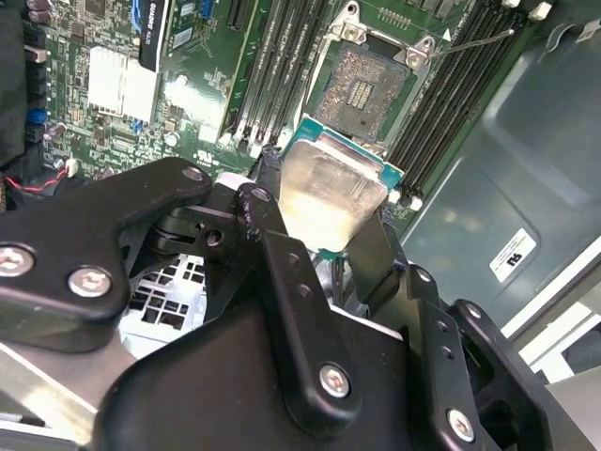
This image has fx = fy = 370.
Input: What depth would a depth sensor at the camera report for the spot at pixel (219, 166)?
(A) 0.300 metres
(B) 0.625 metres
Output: A
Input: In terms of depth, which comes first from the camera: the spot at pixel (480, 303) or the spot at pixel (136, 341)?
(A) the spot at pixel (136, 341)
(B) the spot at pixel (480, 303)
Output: B
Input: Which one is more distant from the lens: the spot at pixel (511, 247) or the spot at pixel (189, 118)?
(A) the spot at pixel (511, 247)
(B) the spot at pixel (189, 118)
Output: B
